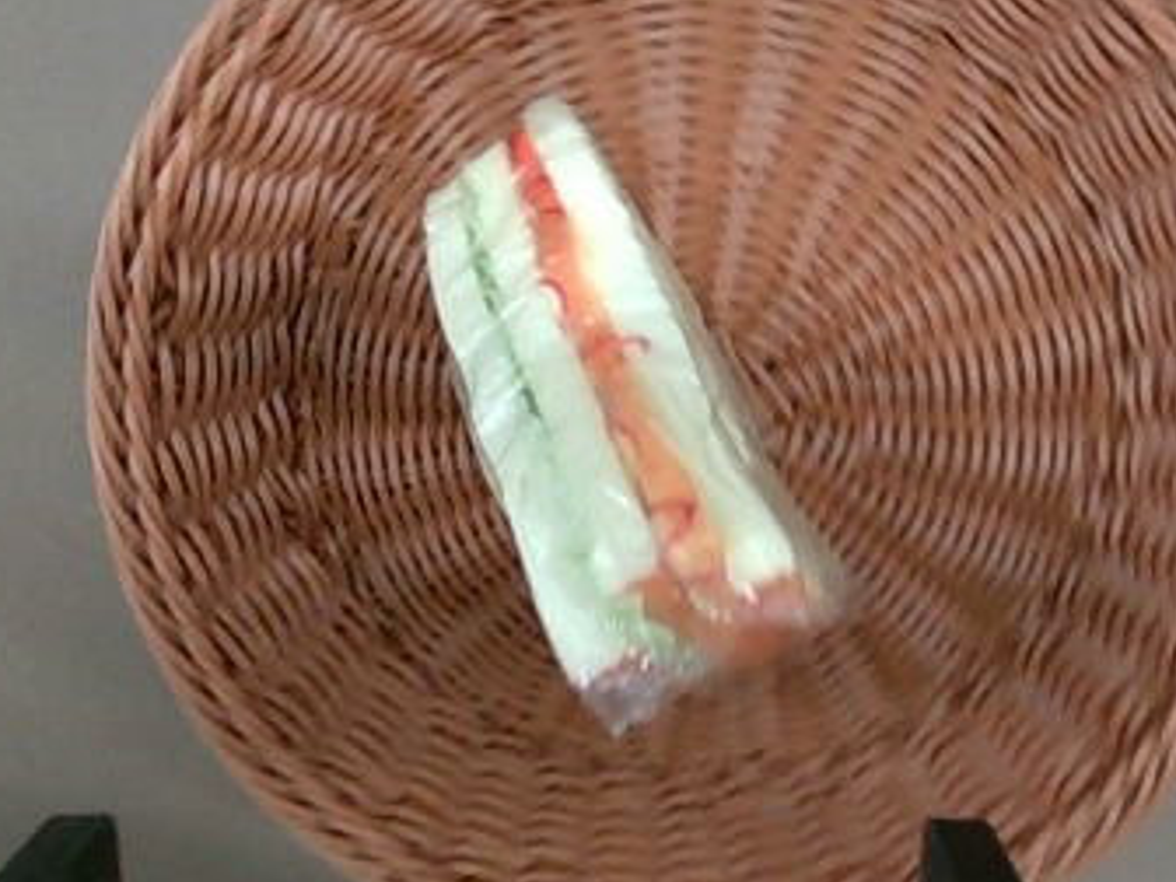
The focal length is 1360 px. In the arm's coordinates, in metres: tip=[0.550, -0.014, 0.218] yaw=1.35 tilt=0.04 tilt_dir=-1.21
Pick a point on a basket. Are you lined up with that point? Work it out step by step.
Basket: at (1100, 421)
Spot straight below the gripper: (582, 592)
Offset right in the image ≈ 0.129 m
Offset up in the image ≈ 0.009 m
Image right, in the arm's axes = (cos(yaw), sin(yaw)) = (cos(1.35), sin(1.35)) = (0.219, 0.976)
Image up, in the arm's axes = (-sin(yaw), cos(yaw)) = (-0.976, 0.219)
Move = offset right × image right + offset up × image up = 0.129 × (0.219, 0.976) + 0.009 × (-0.976, 0.219) = (0.019, 0.128) m
New position = tip + move = (0.550, -0.014) + (0.019, 0.128) = (0.569, 0.114) m
Length of the move = √(0.019² + 0.128²) = 0.129 m
Lined up (within 0.02 m)? 0.129 ≥ 0.02, so no
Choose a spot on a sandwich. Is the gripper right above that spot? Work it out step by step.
Sandwich: at (621, 421)
Spot straight below the gripper: (582, 592)
Offset right in the image ≈ 0.007 m
Offset up in the image ≈ 0.027 m
Image right, in the arm's axes = (cos(yaw), sin(yaw)) = (cos(1.35), sin(1.35)) = (0.219, 0.976)
Image up, in the arm's axes = (-sin(yaw), cos(yaw)) = (-0.976, 0.219)
Move = offset right × image right + offset up × image up = 0.007 × (0.219, 0.976) + 0.027 × (-0.976, 0.219) = (-0.025, 0.013) m
New position = tip + move = (0.550, -0.014) + (-0.025, 0.013) = (0.525, -0.001) m
Length of the move = √((-0.025)² + 0.013²) = 0.028 m
Lined up (within 0.02 m)? 0.028 ≥ 0.02, so no
